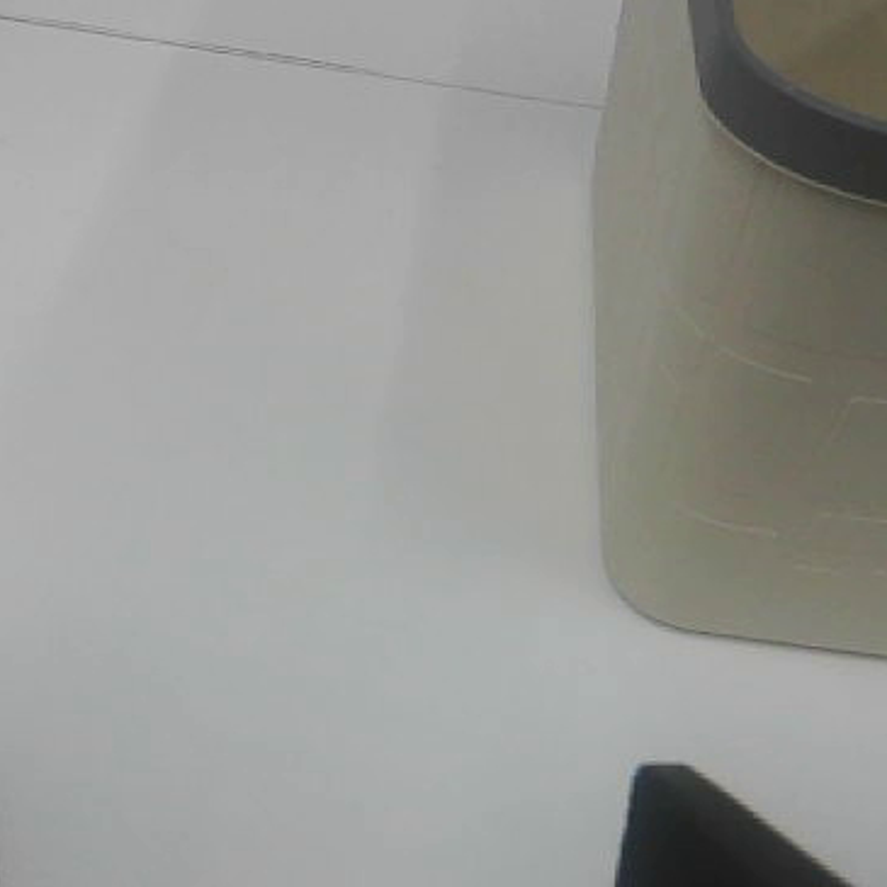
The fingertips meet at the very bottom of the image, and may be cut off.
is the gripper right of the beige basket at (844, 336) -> Nope
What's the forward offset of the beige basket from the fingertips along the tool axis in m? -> 0.22 meters
